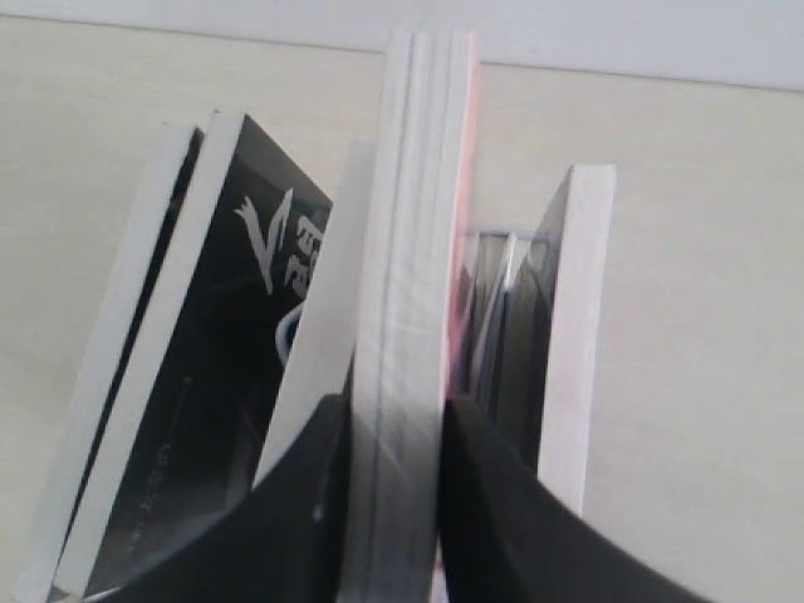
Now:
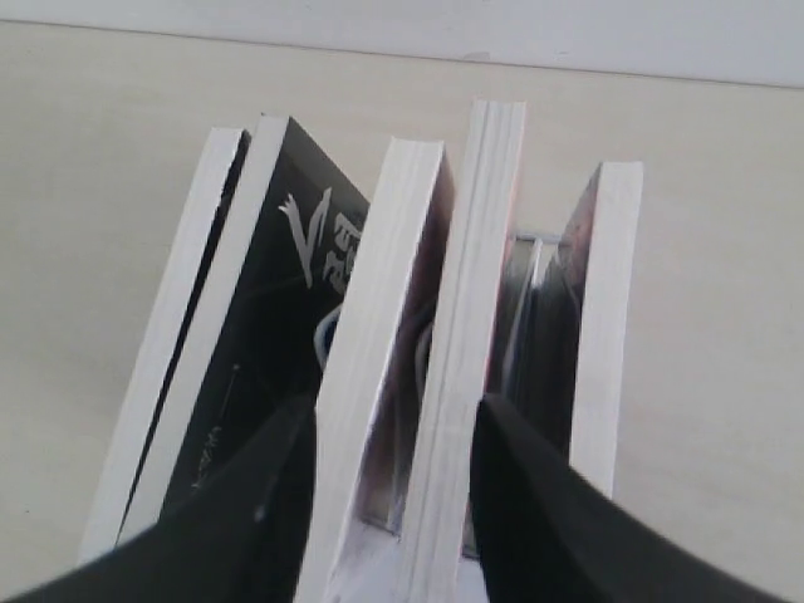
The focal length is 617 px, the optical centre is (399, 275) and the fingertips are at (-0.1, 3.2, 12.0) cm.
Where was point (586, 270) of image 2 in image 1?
[556, 276]
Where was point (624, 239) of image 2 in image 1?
[596, 245]
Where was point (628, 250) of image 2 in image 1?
[600, 257]
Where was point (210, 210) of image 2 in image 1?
[158, 213]
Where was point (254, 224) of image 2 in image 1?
[206, 228]
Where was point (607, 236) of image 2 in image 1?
[577, 242]
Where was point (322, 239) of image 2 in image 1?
[283, 242]
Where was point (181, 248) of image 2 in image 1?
[126, 254]
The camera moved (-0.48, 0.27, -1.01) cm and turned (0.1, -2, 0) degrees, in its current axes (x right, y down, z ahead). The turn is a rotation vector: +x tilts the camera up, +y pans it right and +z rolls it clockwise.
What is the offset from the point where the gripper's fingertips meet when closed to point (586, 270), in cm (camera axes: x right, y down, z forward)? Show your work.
In image 1: (556, 276)
Lens distortion: small
With the camera's turn undone = (556, 276) rotated by (-0.1, 2, 0) degrees = (579, 277)
Shift in x = 579 - 586 = -7 px, too small to triangulate
Estimated depth ≈ 17.6 cm
Right of the camera = (x - centre x) * depth / focal length = (586 - 399) * 17.6 / 617 = 5.3 cm
Down from the camera = (y - centre y) * depth / focal length = (270 - 275) * 17.6 / 617 = -0.1 cm
From the fingertips = (right, down, depth) - fingertips = (5.3, -0.1, 17.6) - (-0.1, 3.2, 12.0) = (5.4, -3.3, 5.6) cm
Between the fingers? no
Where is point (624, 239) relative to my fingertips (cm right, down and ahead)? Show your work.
In image 1: (596, 245)
Lens distortion: small
With the camera's turn undone = (596, 245) rotated by (-0.1, 2, 0) degrees = (620, 246)
Shift in y = 246 - 239 = 7 px, too small to triangulate
Estimated depth ≈ 17.4 cm
Right of the camera = (x - centre x) * depth / focal length = (624 - 399) * 17.4 / 617 = 6.3 cm
Down from the camera = (y - centre y) * depth / focal length = (239 - 275) * 17.4 / 617 = -1.0 cm
From the fingertips = (right, down, depth) - fingertips = (6.3, -1.0, 17.4) - (-0.1, 3.2, 12.0) = (6.4, -4.2, 5.4) cm
Between the fingers? no
